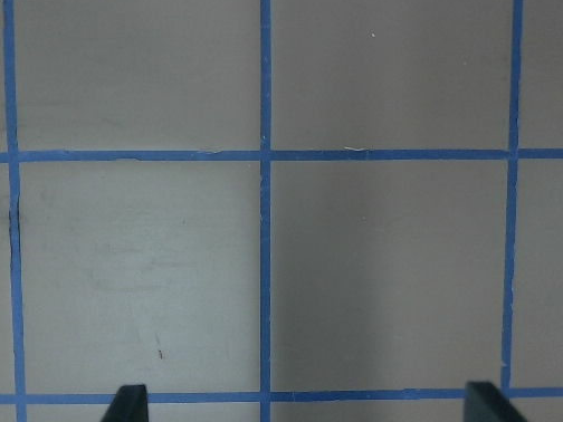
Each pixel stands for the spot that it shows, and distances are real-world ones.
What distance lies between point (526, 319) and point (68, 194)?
1.533ft

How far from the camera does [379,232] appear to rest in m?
0.510

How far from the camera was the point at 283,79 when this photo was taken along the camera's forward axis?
494 mm

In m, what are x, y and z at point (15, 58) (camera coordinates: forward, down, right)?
(0.478, -0.144, -0.252)

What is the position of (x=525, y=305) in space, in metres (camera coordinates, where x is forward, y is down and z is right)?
(0.523, 0.094, 0.243)

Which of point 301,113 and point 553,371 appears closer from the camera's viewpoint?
point 301,113

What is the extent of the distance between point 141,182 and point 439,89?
301 millimetres

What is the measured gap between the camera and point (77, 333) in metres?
0.501

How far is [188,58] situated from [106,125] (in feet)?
0.331

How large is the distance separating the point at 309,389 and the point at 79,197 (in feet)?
0.966

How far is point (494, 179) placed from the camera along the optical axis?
1.682ft

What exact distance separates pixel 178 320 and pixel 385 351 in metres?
0.208

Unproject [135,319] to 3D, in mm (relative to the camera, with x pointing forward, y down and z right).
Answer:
(503, 107, -143)

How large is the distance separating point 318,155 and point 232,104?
9.6 cm

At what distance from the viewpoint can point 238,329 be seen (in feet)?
1.670

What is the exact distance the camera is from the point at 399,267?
1.686 ft

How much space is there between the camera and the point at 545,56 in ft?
1.662

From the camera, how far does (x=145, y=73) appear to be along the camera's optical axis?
486mm

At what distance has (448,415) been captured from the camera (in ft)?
1.731
